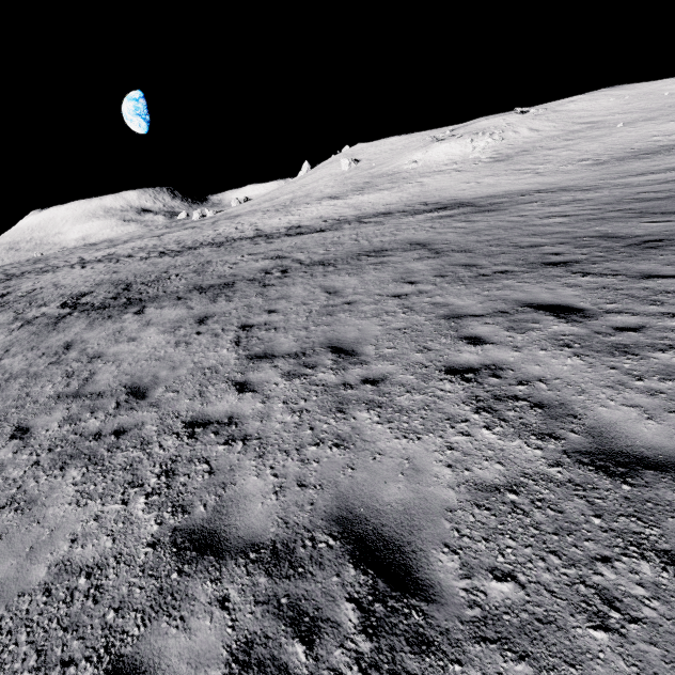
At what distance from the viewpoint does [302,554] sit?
3045 millimetres

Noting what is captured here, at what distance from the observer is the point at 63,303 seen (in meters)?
17.7

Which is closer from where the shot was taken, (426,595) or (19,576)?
(426,595)

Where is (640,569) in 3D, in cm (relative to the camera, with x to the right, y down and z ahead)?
(215, 165, 242)

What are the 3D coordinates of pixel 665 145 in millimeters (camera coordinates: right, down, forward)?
(26454, -15452, 27446)

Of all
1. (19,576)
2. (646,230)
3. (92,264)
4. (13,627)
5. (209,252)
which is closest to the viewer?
(13,627)

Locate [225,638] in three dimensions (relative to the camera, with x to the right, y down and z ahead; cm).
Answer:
(-83, 224, 255)

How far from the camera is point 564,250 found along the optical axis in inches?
386

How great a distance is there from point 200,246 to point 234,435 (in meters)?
31.2

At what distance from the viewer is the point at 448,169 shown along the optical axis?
41.0 m

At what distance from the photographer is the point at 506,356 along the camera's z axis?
5340 millimetres

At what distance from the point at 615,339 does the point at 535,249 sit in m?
6.20

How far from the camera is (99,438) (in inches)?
215

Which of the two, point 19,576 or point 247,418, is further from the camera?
point 247,418

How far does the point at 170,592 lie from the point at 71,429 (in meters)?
4.32

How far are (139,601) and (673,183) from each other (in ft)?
77.9

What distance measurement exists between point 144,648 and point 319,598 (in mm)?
1364

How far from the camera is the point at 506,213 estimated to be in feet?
56.2

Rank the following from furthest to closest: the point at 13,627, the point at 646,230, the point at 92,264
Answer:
the point at 92,264, the point at 646,230, the point at 13,627

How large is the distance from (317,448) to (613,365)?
4.12 m

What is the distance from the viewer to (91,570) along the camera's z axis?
3328 mm

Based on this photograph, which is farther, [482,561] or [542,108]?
[542,108]

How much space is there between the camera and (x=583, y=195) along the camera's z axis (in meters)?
17.4
